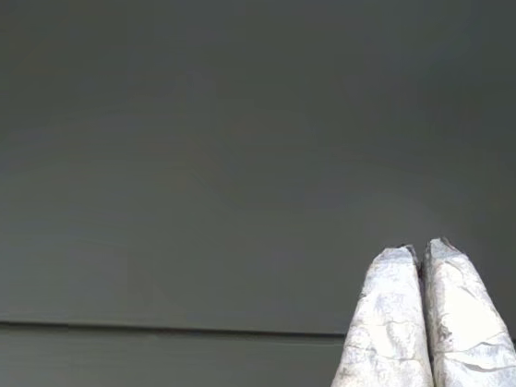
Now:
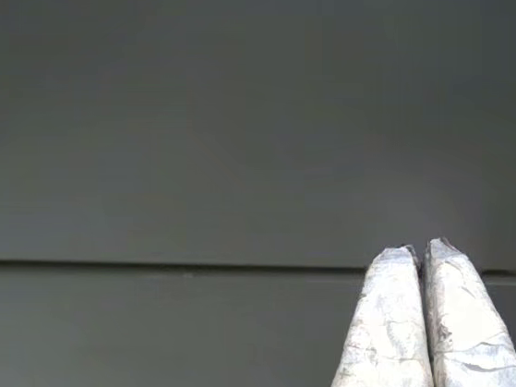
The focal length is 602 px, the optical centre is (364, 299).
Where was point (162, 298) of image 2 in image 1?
[181, 359]
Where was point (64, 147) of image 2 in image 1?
[96, 236]
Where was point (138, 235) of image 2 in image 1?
[161, 307]
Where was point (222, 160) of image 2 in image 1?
[239, 249]
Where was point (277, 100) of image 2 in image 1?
[291, 204]
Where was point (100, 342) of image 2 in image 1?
out of view
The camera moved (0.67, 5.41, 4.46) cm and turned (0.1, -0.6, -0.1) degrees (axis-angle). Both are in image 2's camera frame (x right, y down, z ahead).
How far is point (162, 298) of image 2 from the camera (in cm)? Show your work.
Same point in image 1: (181, 359)
Lens distortion: small
Corrected for the turn = (181, 359) rotated by (-0.1, 0.6, 0.1) degrees = (188, 360)
Shift in y = 360 - 298 = 62 px
Pixels from centre = 360 - 299 = 61 px
Depth = (focal length * move down - pixels from centre * move ahead) / shift = (602 * 5.41 - 61 * 4.46) / 62 = (3256.82 - 272.06) / 62 = 2984.76 / 62 = 48.1 cm
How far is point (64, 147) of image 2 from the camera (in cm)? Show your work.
Same point in image 1: (96, 236)
Lens distortion: small
Corrected for the turn = (96, 236) rotated by (-0.1, 0.6, 0.1) degrees = (104, 237)
Shift in y = 237 - 147 = 90 px
Pixels from centre = 237 - 299 = -62 px
Depth = (focal length * move down - pixels from centre * move ahead) / shift = (602 * 5.41 - (-62) * 4.46) / 90 = (3256.82 - (-276.52)) / 90 = 3533.34 / 90 = 39.3 cm
